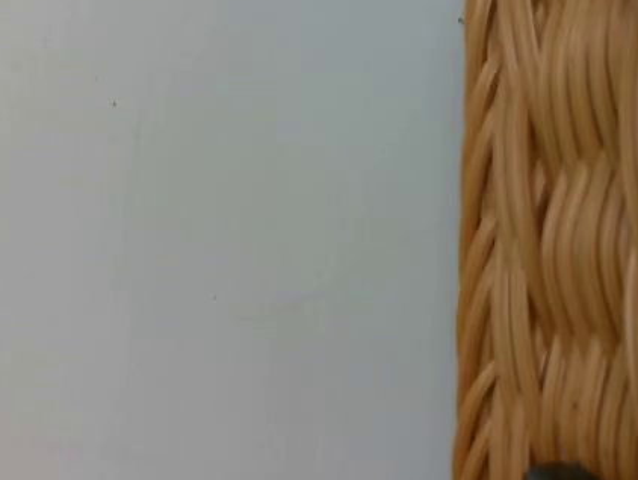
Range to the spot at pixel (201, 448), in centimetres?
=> 26.3 cm
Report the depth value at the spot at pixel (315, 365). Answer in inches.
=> 11.2 in
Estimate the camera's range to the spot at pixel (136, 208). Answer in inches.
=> 10.3 in
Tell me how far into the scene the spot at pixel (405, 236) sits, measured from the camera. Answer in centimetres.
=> 30.6 cm
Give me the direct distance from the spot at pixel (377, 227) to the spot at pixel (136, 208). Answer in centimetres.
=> 8.1 cm
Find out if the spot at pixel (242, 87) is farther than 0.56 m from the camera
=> no
